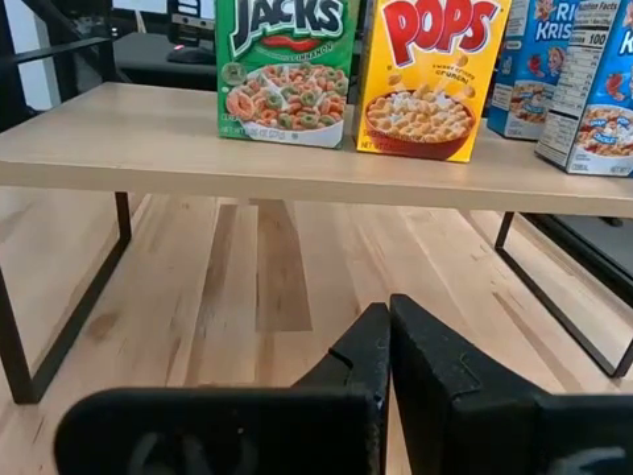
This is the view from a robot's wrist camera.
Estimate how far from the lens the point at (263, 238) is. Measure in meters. Roughly 0.454 meters.
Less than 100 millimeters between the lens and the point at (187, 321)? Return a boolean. false
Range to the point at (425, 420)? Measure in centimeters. Approximately 6.9 centimeters.
